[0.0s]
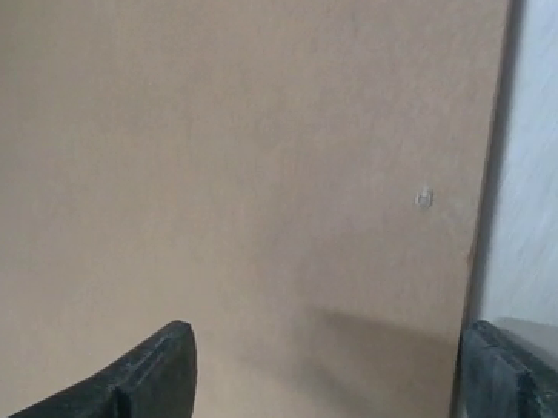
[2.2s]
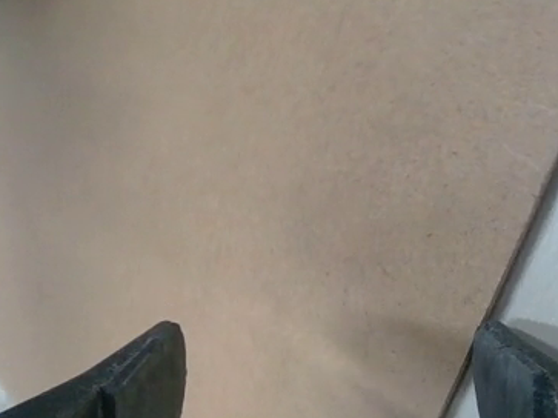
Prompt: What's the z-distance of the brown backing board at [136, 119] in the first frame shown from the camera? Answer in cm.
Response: From where the picture was taken, the brown backing board at [136, 119] in the first frame shown is about 21.0 cm away.

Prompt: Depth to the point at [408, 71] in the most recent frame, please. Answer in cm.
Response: In camera coordinates, the point at [408, 71] in the most recent frame has a depth of 15.9 cm.

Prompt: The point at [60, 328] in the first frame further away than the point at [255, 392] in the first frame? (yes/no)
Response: Yes

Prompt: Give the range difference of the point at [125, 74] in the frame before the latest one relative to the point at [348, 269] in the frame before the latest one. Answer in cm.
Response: The distance from the camera to the point at [125, 74] in the frame before the latest one minus the distance to the point at [348, 269] in the frame before the latest one comes out to 4.6 cm.

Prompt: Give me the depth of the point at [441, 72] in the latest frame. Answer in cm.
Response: The point at [441, 72] in the latest frame lies at roughly 15.2 cm from the camera.

